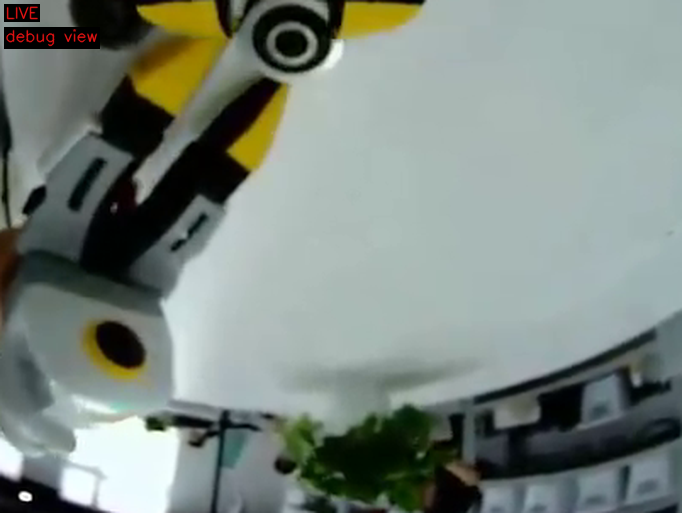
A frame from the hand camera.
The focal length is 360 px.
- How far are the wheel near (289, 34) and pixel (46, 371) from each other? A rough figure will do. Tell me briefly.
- From the wheel near (289, 34) to pixel (46, 371) it is 16 centimetres.
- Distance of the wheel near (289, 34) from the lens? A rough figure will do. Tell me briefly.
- The wheel near (289, 34) appears at a camera distance of 12 centimetres.
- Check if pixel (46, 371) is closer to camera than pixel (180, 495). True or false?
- True.
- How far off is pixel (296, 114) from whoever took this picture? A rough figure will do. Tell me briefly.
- The depth of pixel (296, 114) is 17 centimetres.
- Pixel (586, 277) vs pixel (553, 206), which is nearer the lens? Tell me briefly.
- Of pixel (586, 277) and pixel (553, 206), the camera is closer to pixel (553, 206).
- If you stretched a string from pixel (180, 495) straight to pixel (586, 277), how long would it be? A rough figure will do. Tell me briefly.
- A straight line from pixel (180, 495) to pixel (586, 277) would be 523 centimetres long.
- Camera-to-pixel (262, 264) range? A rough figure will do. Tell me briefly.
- Relative to the camera, pixel (262, 264) sits at a depth of 31 centimetres.
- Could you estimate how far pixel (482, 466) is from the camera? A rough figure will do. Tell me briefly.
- The camera sees pixel (482, 466) at a depth of 222 centimetres.
